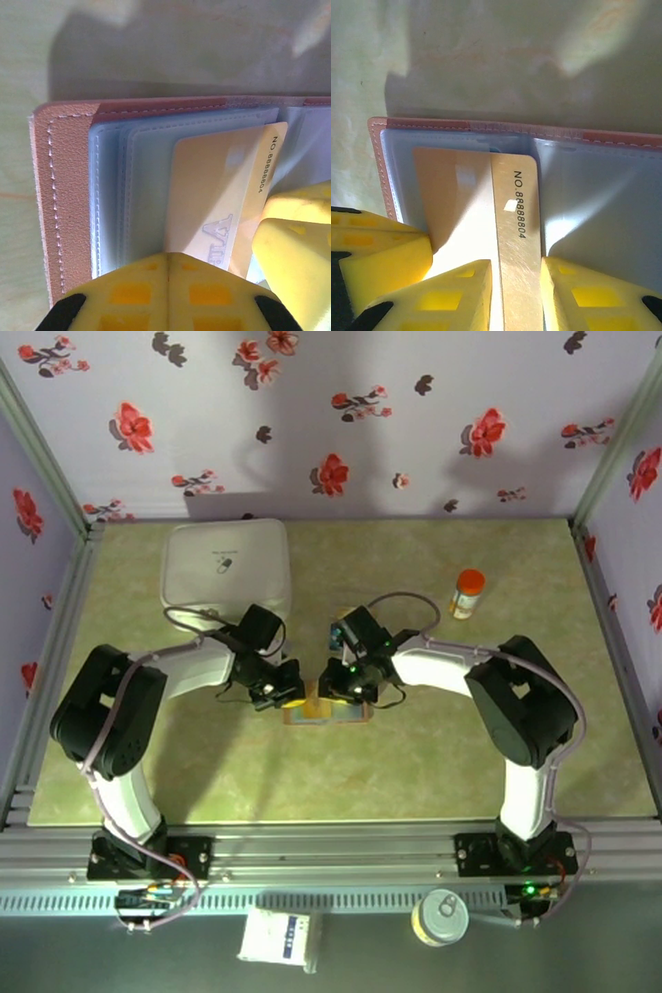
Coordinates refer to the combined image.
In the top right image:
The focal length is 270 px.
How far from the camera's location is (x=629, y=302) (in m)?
0.060

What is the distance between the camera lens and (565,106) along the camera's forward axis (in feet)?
0.259

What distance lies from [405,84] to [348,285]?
0.079 m

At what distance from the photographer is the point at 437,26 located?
97mm

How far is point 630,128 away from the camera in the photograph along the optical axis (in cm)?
7.0

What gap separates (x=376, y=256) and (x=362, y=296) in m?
0.013

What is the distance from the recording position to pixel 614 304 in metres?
0.065

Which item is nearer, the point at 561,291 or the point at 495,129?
the point at 561,291

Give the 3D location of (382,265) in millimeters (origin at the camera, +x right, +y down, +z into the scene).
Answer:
(-40, 35, 95)

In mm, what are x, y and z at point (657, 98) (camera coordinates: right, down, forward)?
(40, -17, 65)

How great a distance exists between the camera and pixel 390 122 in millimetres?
128

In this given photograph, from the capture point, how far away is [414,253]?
0.365 ft

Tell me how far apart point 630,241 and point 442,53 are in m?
0.091

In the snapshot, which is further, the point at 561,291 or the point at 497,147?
the point at 497,147

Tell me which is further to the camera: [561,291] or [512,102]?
[512,102]

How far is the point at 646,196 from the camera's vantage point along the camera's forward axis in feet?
0.235

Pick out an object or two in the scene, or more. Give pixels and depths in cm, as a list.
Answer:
- open tan leather card holder [635,227]: 7.6 cm

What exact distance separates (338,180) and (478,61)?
13.9 centimetres
